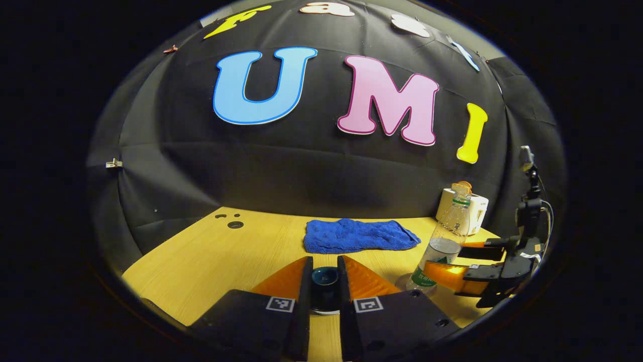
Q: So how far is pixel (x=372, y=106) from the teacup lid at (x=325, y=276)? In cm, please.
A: 49.7
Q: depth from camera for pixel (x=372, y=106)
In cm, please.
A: 42.8
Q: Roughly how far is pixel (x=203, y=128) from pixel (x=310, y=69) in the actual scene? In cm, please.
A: 40.8
